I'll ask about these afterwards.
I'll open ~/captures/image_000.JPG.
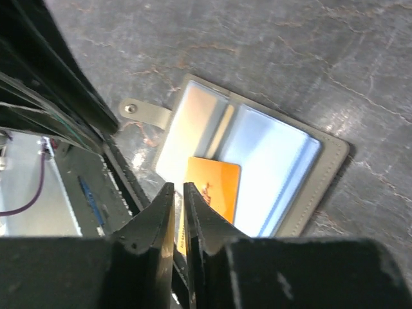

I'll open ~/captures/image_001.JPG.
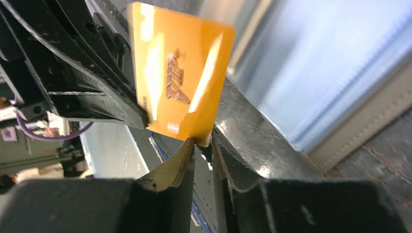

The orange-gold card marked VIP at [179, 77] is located 5.2 centimetres from the end effector's fingertips.
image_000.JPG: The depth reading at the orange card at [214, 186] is 22.3 centimetres.
